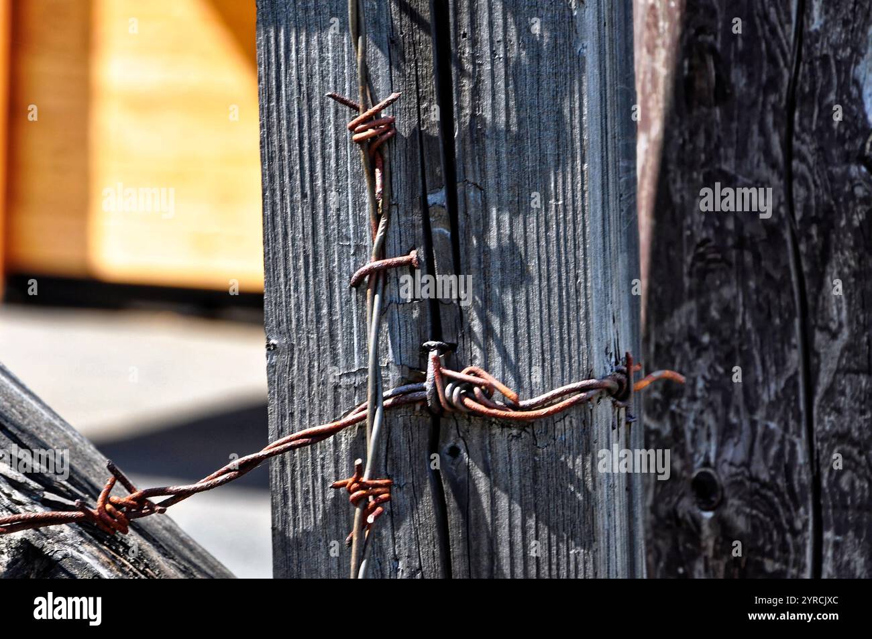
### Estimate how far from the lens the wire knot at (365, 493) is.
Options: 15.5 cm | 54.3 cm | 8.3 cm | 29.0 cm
54.3 cm

